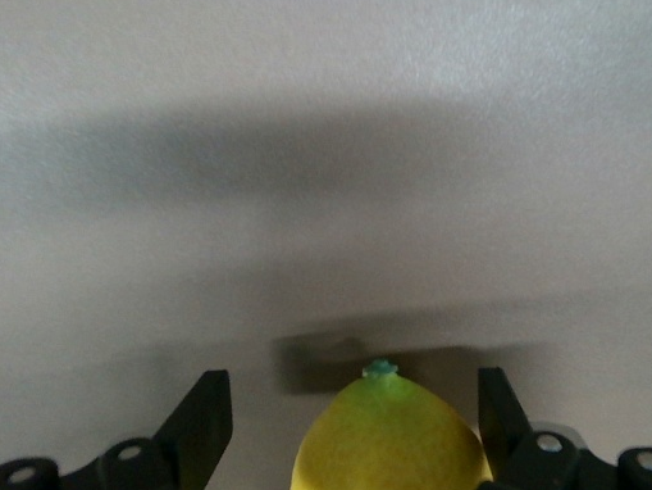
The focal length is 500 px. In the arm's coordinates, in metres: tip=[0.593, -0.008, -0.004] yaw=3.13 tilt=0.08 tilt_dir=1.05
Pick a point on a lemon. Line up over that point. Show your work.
Lemon: pixel (387, 441)
Going straight down, the gripper lands at: (354, 381)
Offset right in the picture ≈ 0.012 m
Offset up in the picture ≈ 0.004 m
Picture right, in the arm's axes = (cos(yaw), sin(yaw)) = (cos(3.13), sin(3.13)) = (-1.000, 0.012)
Picture up, in the arm's axes = (-sin(yaw), cos(yaw)) = (-0.012, -1.000)
Move = offset right × picture right + offset up × picture up = 0.012 × (-1.000, 0.012) + 0.004 × (-0.012, -1.000) = (-0.012, -0.004) m
Goal = tip + move = (0.593, -0.008) + (-0.012, -0.004) = (0.581, -0.012) m
Distance to move = √((-0.012)² + (-0.004)²) = 0.013 m
Lined up before the move (within 0.02 m)? 0.013 < 0.02, so yes
